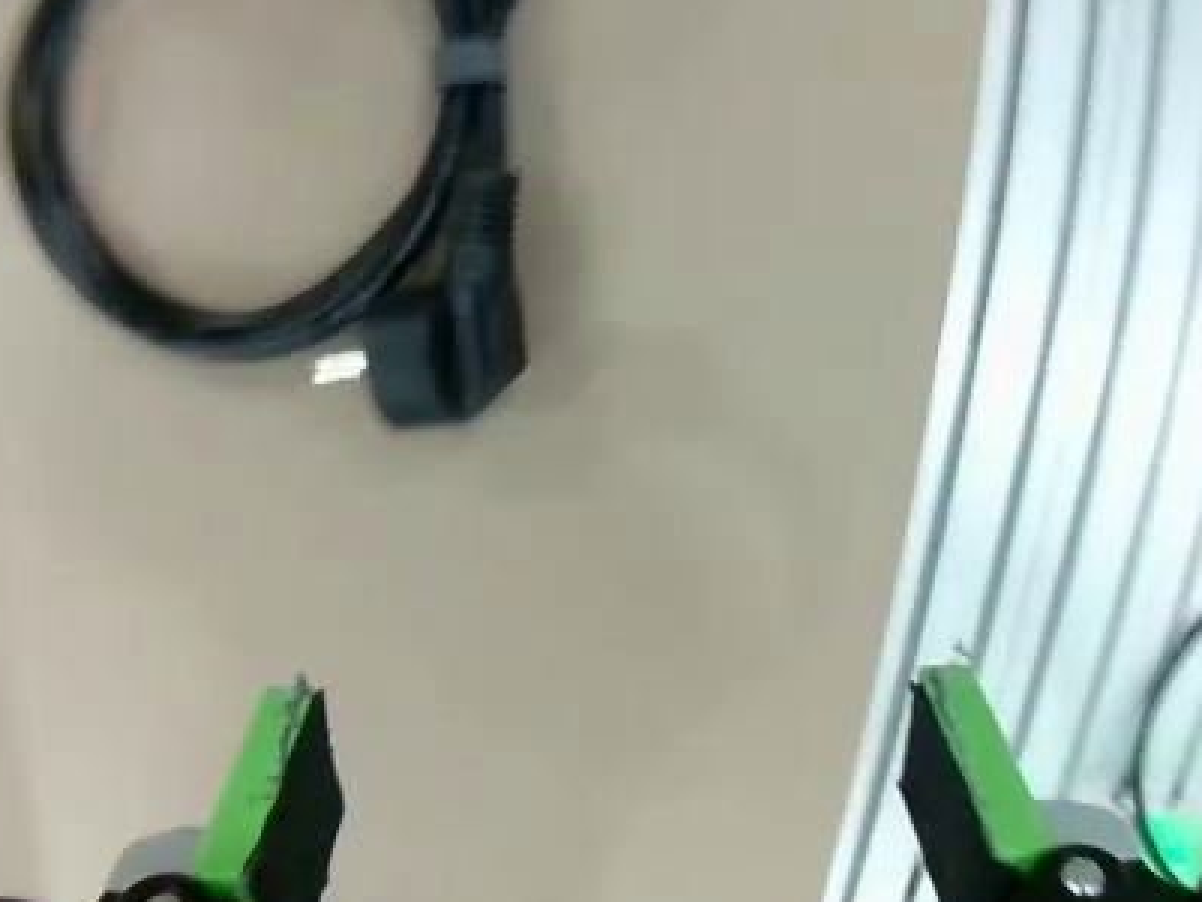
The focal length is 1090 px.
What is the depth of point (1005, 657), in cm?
45.2
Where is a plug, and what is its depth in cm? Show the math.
Pixel: (442, 343)
Opposite edges: (418, 282), (523, 368)
Size in the image = sqrt((523 - 418)**2 + (368 - 282)**2) = 136 px
True size ~ 3.4 cm
Distance from the camera = focal length * true size / size in the image = 1090 * 3.4 / 136 = 27.2 cm
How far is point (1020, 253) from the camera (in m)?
0.414
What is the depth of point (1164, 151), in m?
0.398
